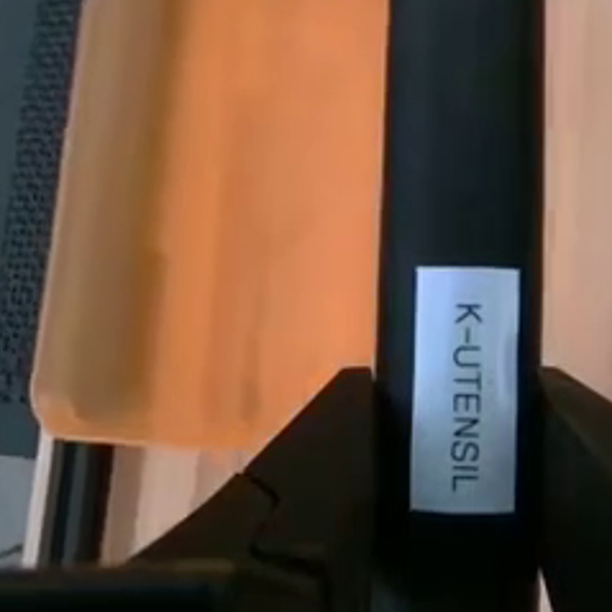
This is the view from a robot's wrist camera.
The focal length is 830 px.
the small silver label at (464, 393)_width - 11 mm
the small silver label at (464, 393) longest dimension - 27 mm
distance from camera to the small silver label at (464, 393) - 94 mm
